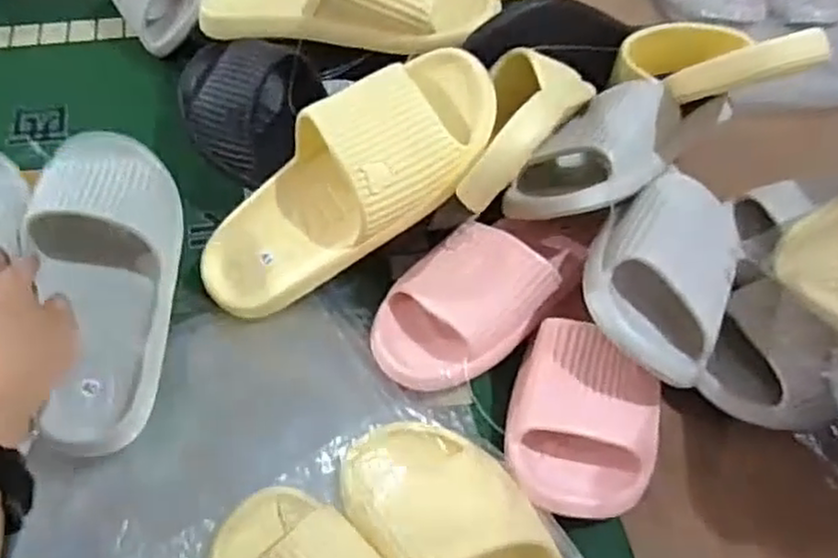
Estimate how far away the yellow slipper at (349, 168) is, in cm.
54.1
